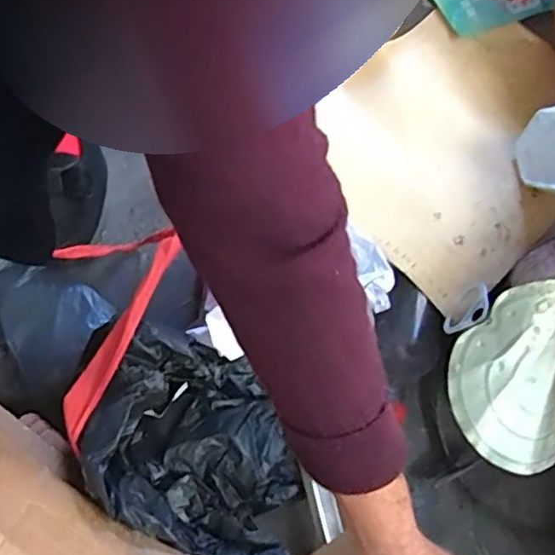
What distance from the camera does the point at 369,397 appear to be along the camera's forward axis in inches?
14.39

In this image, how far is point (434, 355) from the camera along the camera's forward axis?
1.917 feet

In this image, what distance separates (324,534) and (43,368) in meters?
0.295

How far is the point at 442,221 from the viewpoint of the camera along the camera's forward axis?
1.965ft

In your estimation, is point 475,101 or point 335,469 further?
point 475,101

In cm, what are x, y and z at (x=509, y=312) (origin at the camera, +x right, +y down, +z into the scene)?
(16.5, 2.5, 46.0)

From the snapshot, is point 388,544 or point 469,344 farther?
point 469,344

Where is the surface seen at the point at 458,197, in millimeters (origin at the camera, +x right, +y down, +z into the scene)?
(174, -78, 619)

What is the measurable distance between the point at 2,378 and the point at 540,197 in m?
0.556

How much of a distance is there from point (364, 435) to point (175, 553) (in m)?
0.231

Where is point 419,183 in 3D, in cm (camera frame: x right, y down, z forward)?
(13.8, -9.3, 62.6)

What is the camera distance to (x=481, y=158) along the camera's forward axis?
2.142 feet

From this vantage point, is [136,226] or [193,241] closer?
[193,241]

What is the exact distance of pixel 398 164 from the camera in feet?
2.100

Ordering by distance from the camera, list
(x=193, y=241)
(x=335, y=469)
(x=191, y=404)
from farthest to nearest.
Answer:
(x=191, y=404) > (x=335, y=469) > (x=193, y=241)

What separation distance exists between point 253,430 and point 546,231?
345 mm

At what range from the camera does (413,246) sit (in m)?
0.587

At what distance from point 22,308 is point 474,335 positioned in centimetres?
41.3

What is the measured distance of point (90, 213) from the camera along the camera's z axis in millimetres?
627

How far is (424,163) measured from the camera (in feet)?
2.114

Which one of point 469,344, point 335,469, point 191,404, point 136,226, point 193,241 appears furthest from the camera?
point 136,226

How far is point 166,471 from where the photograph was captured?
54.3 centimetres

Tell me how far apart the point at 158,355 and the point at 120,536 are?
0.476 feet
